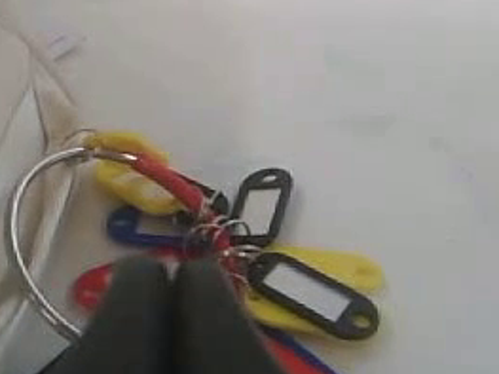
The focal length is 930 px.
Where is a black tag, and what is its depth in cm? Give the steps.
Location: (344, 312)
Opposite edges: (251, 262), (374, 329)
Span in pixels = sqrt((374 - 251)^2 + (329 - 262)^2) = 140 px
Physical span: about 4.8 cm
Distance from the camera = focal length * physical span / span in pixels = 930 * 4.8 / 140 = 31.9 cm
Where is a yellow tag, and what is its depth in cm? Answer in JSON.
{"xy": [120, 179], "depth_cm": 36.8}
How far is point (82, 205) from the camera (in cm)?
37.5
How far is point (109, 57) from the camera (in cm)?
46.6
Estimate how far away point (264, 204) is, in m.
0.382
